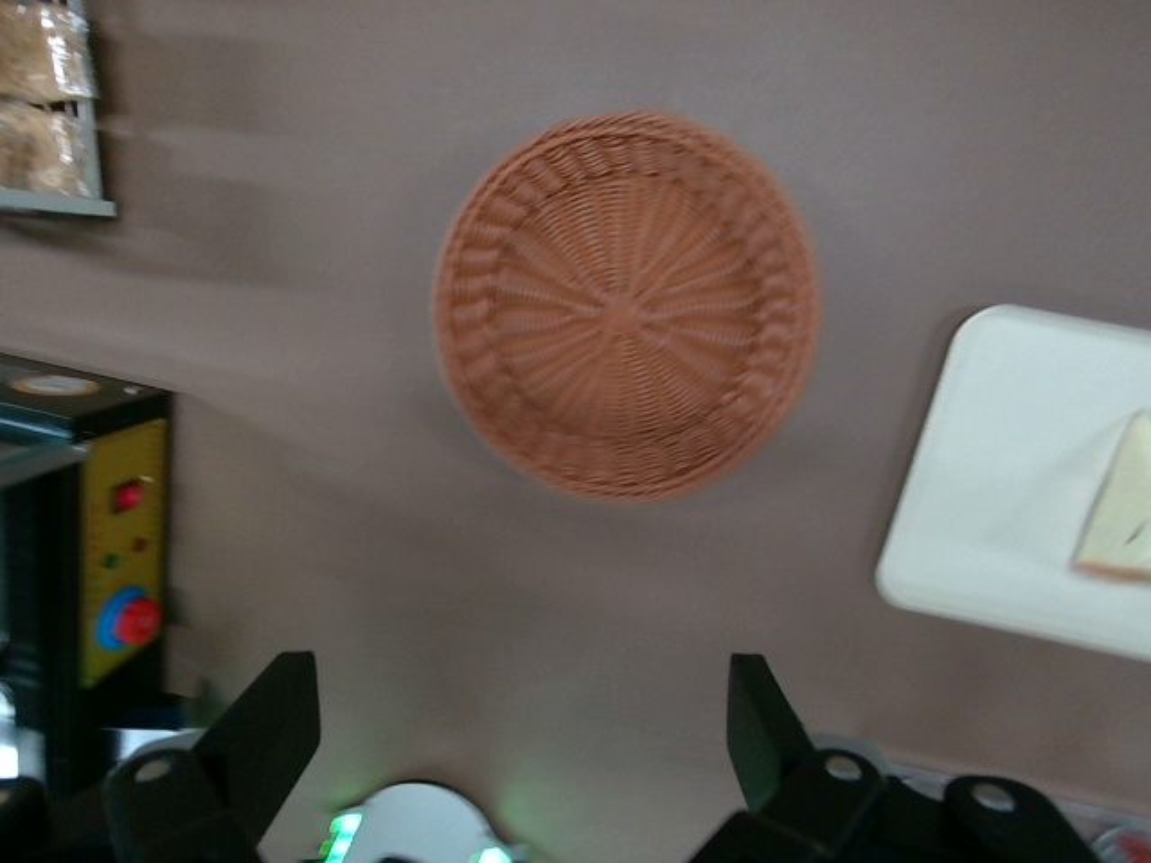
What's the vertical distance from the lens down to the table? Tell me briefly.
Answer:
The camera is 23.3 in above the table.
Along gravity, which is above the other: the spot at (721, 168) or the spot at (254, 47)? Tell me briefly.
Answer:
The one that's higher is the spot at (721, 168).
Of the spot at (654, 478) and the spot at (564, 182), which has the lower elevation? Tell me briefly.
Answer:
The one that's lower is the spot at (564, 182).
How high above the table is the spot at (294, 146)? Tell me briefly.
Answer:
The spot at (294, 146) is 0.0 in above the table.
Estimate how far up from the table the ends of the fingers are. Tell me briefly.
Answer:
The fingertips are 17.7 in off the table.
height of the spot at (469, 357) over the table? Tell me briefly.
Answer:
Measured up from the table, the spot at (469, 357) is at 1.4 in.
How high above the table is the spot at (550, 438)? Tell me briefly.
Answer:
Relative to the table, the height of the spot at (550, 438) is 0.9 in.
